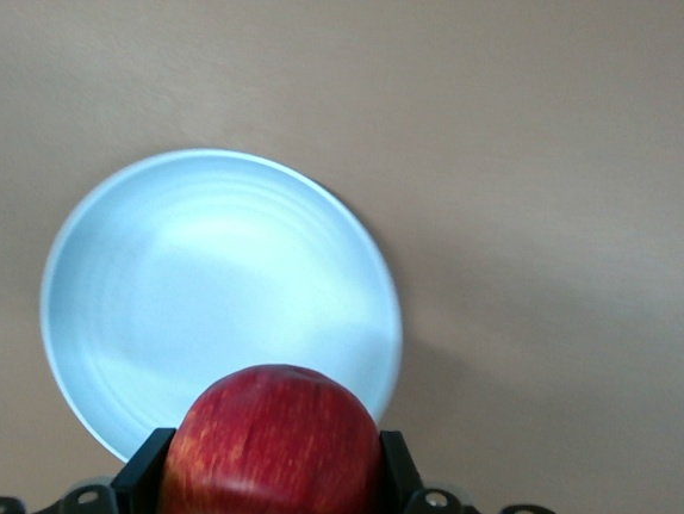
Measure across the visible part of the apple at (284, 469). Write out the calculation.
Real size ≈ 6.2 cm
Edges: (162, 469), (381, 469)
Size in pixels = 381 - 162 = 219 px
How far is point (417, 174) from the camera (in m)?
0.25
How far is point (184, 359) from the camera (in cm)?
28.0
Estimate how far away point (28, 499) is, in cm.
31.9
